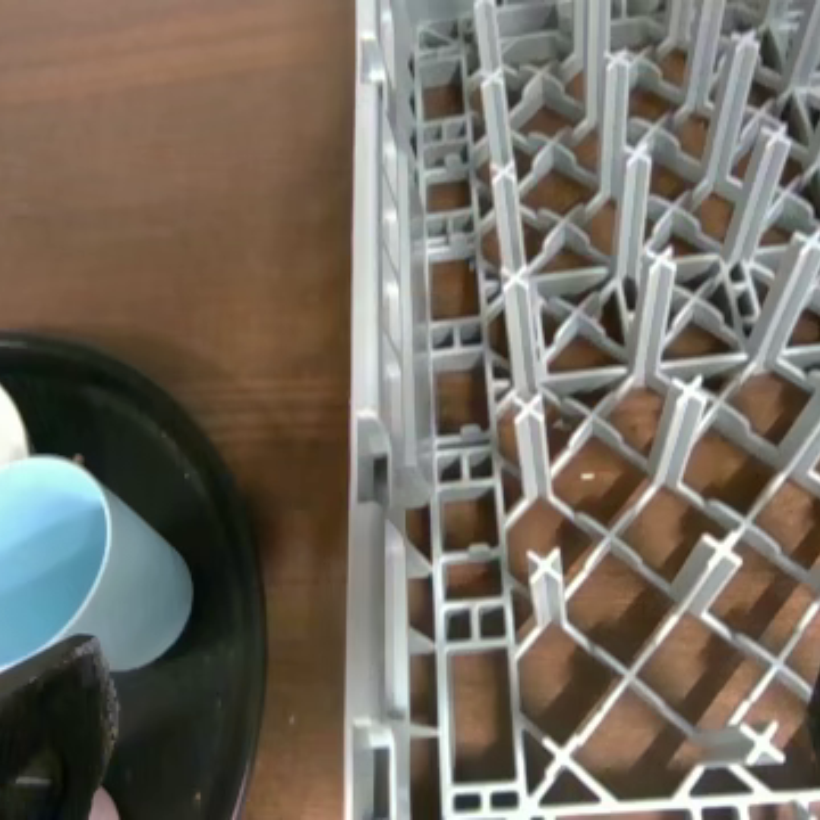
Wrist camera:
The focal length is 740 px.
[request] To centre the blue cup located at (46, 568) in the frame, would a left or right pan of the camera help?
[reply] left
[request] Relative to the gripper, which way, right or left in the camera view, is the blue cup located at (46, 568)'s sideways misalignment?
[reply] left
